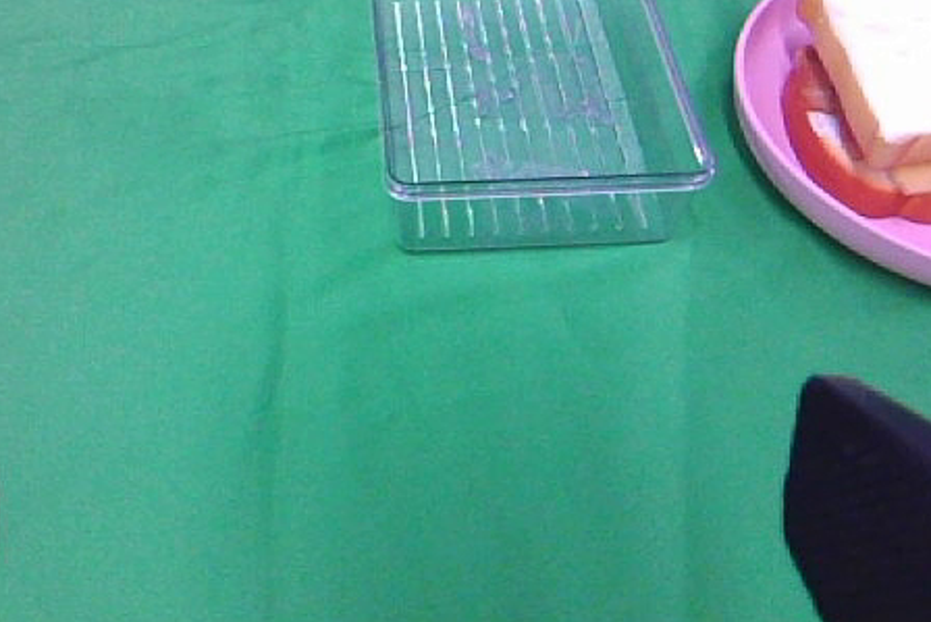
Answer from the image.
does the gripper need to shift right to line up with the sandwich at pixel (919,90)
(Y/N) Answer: Y
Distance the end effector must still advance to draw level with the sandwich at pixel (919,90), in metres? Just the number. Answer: 0.322
